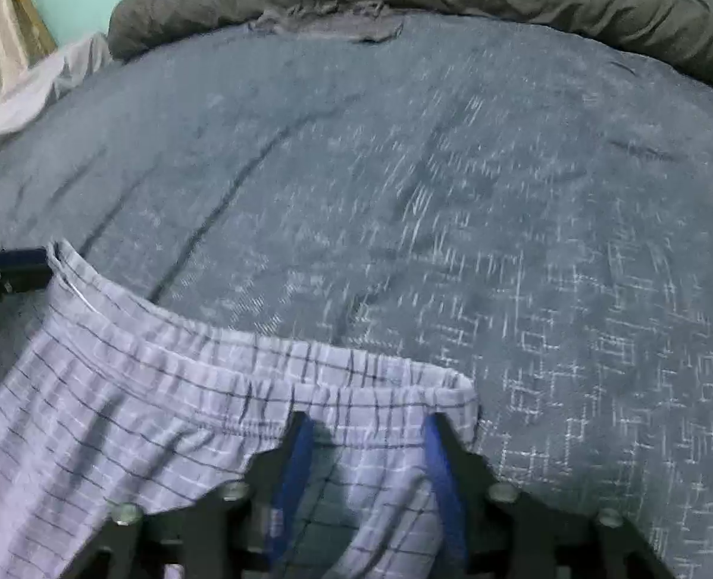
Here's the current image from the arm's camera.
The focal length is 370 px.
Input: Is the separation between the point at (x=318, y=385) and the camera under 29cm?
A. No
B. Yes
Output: B.
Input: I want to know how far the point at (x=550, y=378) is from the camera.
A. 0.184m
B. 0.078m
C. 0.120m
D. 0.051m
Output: C.
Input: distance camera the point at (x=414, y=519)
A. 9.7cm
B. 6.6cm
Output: A.
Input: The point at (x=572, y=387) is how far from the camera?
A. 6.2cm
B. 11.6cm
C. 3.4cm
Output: B.
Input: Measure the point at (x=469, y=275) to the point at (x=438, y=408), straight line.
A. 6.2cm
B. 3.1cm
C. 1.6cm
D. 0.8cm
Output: A.
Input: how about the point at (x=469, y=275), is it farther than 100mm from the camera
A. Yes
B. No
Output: A.
